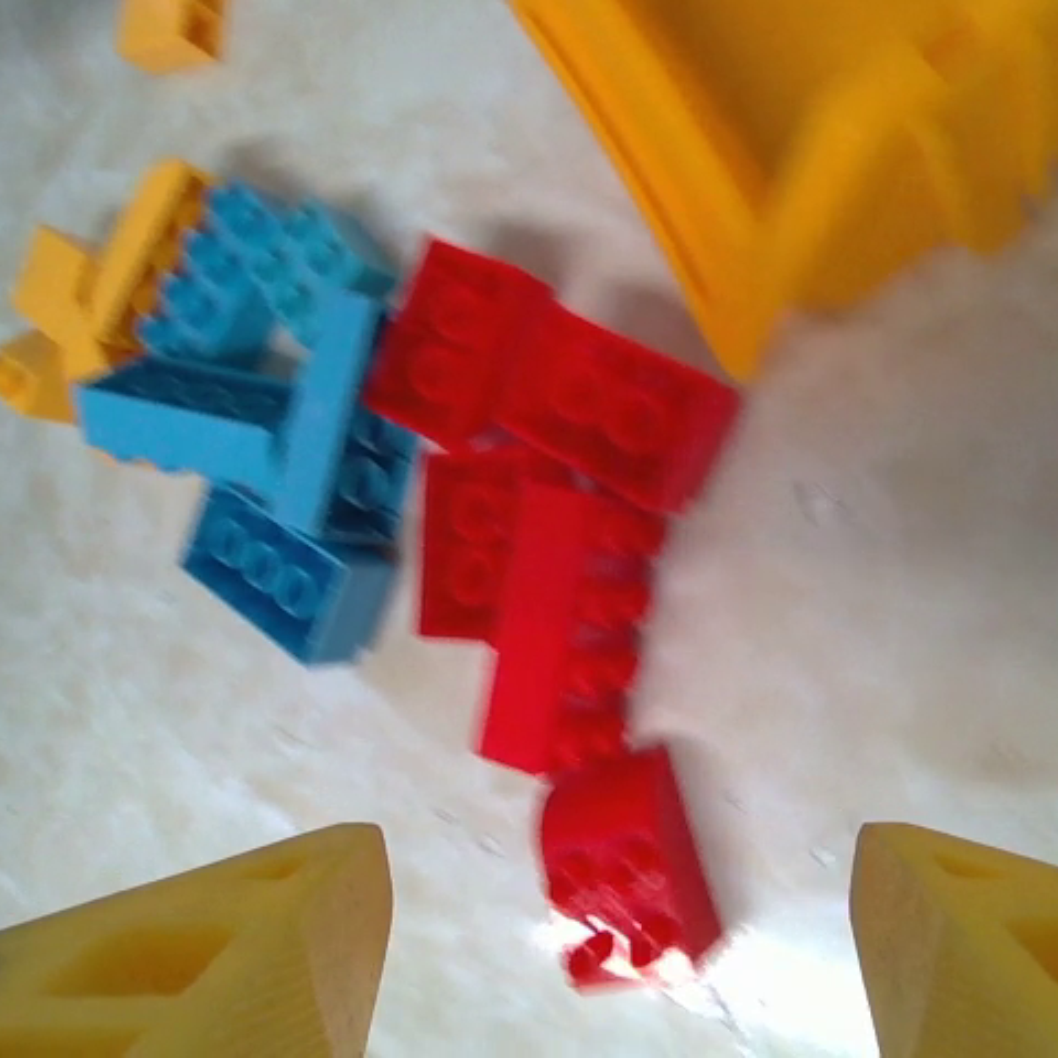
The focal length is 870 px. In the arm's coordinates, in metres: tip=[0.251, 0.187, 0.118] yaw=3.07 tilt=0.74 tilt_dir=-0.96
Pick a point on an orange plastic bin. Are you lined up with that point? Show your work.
Orange plastic bin: pixel (803, 144)
Where the gripper would land, going straight down: (865, 745)
Gap right in the picture: about 0.012 m (measured parallel to the ground, though from here the point appears left of the landing spot)
Gap up in the picture: about 0.095 m
Picture right, in the arm's axes = (cos(yaw), sin(yaw)) = (cos(3.07), sin(3.07)) = (-0.997, 0.072)
Picture up, in the arm's axes = (-sin(yaw), cos(yaw)) = (-0.072, -0.997)
Move = gap right * picture right + gap up * picture up = 0.012 * (-0.997, 0.072) + 0.095 * (-0.072, -0.997) = (-0.019, -0.094) m
Target = tip + move = (0.251, 0.187) + (-0.019, -0.094) = (0.232, 0.093) m
Length of the move = sqrt((-0.019)^2 + (-0.094)^2) = 0.096 m
Lined up (within 0.02 m)? 0.096 >= 0.02, so no
